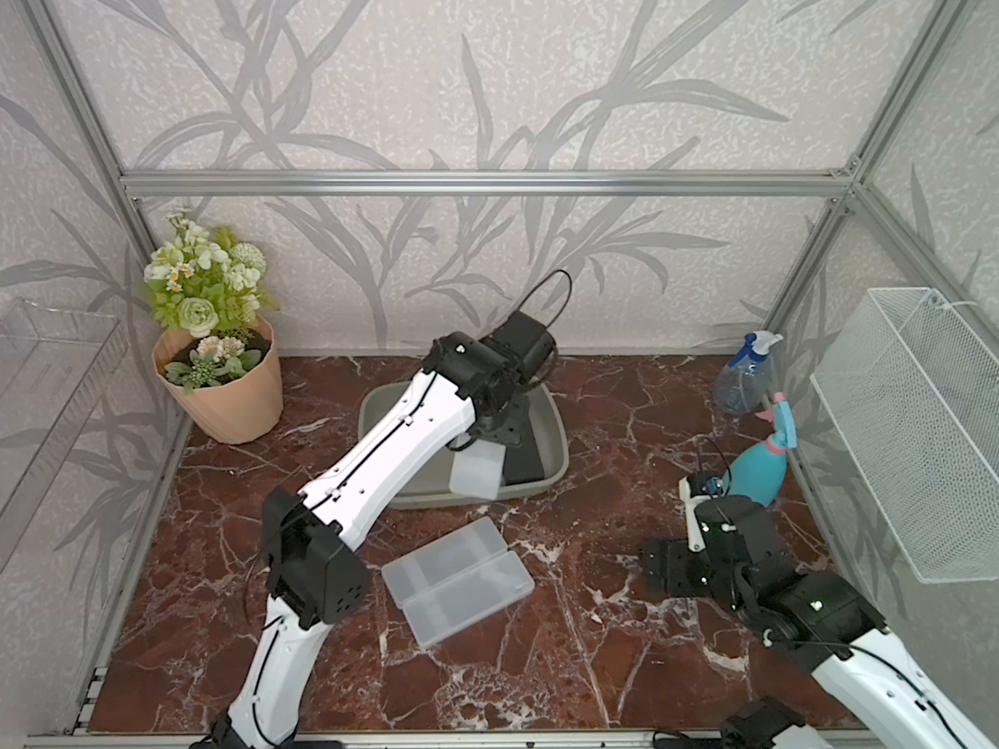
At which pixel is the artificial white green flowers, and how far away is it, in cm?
(204, 289), 92.4 cm
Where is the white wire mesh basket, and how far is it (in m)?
(977, 488), 0.619 m
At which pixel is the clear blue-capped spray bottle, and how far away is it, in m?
(739, 388), 1.164 m
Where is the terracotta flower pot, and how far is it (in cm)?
(247, 404), 95.9 cm
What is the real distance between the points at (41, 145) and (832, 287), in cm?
127.8
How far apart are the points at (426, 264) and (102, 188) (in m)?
0.544
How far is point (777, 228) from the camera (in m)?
1.054
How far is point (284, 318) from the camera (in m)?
1.216
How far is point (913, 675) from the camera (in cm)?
47.7
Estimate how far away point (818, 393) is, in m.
0.892
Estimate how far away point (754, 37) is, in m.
0.825
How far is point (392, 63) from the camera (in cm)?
84.7
